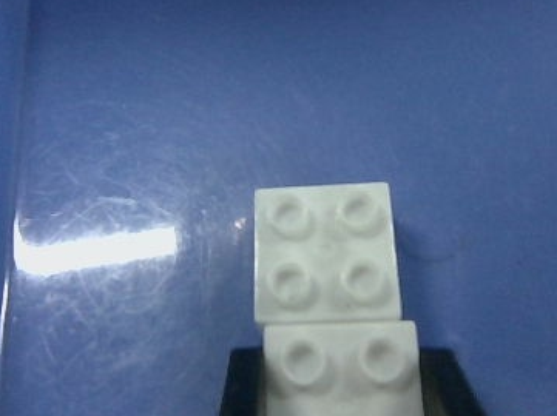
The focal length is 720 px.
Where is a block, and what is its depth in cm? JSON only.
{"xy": [324, 238], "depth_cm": 16.4}
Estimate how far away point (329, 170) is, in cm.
19.4
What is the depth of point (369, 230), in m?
0.16
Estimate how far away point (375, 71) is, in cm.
20.8
